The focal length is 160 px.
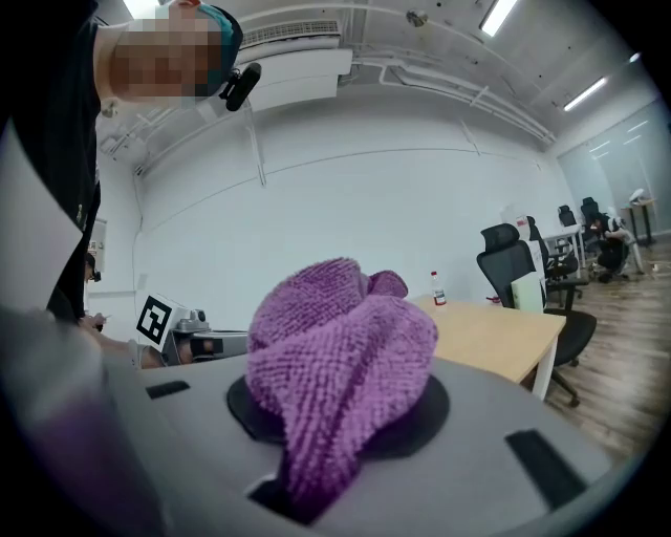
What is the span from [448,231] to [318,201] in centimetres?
120.7

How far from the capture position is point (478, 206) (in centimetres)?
131.3

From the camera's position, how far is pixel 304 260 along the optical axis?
123.1 cm

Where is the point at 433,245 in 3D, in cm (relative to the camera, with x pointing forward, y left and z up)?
(126.4, -83.7, 16.4)

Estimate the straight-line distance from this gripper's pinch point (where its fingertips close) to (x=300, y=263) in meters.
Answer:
1.161

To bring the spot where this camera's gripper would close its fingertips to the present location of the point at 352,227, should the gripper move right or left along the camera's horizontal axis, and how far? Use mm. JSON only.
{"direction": "right", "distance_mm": 124}

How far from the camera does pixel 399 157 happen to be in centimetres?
131.4

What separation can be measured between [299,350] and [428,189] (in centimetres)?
169.3

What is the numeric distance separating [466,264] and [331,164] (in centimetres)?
156.4

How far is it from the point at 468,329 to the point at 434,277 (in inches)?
13.44

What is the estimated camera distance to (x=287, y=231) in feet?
4.082

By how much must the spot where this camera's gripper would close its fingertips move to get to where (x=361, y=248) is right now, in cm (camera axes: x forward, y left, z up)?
(114.0, -18.9, 18.5)

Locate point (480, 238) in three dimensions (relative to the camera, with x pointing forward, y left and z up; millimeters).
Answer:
(1288, -1460, 267)

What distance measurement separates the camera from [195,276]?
1197 millimetres

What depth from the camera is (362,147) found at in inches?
51.57

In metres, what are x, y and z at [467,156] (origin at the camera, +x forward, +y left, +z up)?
(1.352, -1.537, 1.289)

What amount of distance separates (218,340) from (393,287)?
0.712 ft

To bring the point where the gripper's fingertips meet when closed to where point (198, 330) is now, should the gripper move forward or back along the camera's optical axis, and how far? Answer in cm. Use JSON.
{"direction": "forward", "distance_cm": 8.5}

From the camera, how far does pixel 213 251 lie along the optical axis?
121.9cm

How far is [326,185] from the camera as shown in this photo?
4.190 ft

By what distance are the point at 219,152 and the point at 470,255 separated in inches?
111.15

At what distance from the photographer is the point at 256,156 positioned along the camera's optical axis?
49.89 inches
